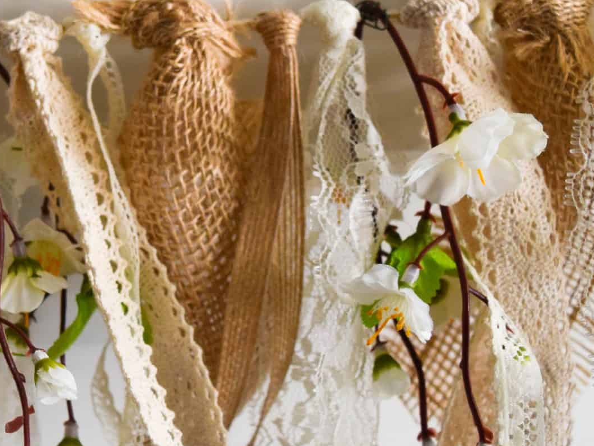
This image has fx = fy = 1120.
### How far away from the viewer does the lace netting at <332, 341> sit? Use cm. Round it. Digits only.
36

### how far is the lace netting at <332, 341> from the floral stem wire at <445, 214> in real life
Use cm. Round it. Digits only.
6

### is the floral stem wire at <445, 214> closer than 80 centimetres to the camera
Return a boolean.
true

